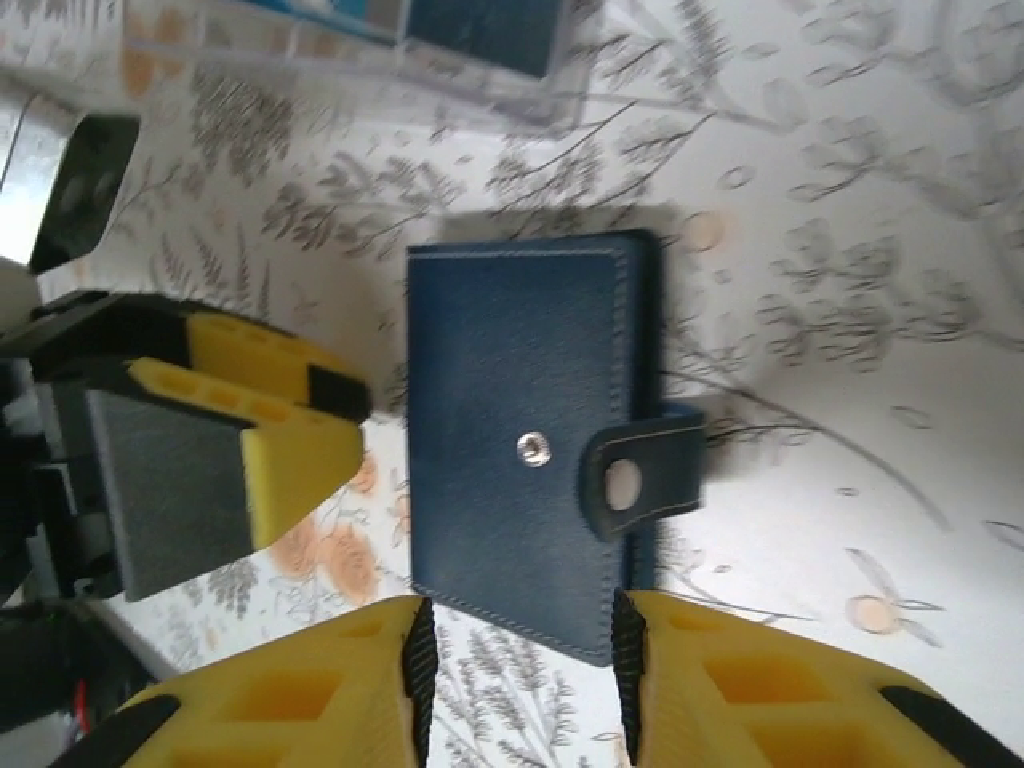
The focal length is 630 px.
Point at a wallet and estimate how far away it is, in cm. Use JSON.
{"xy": [535, 351], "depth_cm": 15.6}
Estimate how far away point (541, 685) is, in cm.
18.3
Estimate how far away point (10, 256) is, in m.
0.148
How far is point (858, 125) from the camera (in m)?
0.122
